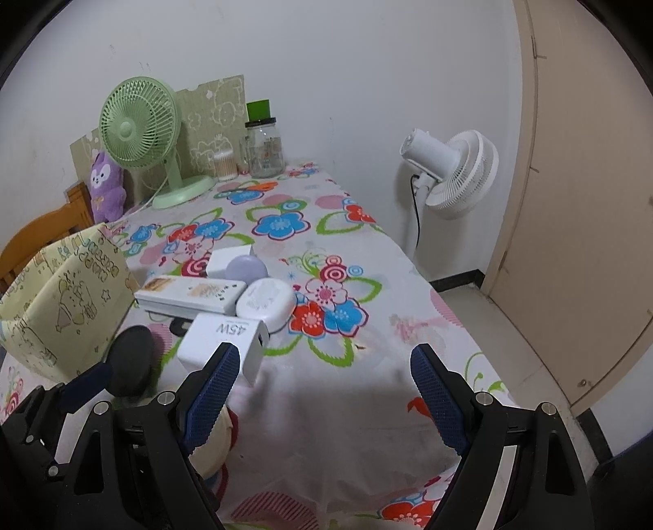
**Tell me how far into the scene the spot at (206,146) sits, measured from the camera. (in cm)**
56.3

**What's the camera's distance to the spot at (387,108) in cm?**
60.5

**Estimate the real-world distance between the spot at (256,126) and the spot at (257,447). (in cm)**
55.6

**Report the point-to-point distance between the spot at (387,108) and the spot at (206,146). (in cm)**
53.4

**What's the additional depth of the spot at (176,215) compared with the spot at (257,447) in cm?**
30.2

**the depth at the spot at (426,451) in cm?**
11.4

